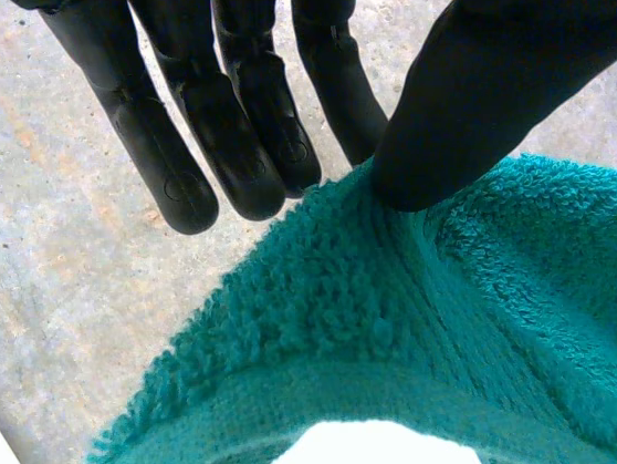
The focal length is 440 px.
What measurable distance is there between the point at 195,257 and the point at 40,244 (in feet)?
0.715

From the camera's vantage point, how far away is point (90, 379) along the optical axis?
625mm

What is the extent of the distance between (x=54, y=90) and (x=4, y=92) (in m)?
0.066

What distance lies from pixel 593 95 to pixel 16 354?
3.506ft

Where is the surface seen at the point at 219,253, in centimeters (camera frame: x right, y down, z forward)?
(-13.7, 3.2, 66.8)

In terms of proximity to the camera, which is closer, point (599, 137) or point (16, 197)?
point (16, 197)

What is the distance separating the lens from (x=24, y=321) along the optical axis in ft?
1.999

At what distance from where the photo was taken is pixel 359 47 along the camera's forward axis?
0.725 meters

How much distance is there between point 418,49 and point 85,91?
545 millimetres

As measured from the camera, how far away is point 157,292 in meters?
0.648

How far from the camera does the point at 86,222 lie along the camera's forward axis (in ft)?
2.065

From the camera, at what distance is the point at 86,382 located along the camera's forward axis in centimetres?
62.4

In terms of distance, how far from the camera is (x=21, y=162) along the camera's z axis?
613 mm

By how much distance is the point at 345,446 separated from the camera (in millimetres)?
583

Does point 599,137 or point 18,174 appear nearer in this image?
point 18,174

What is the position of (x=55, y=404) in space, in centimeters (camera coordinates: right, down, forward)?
(-36.0, 24.6, 61.5)
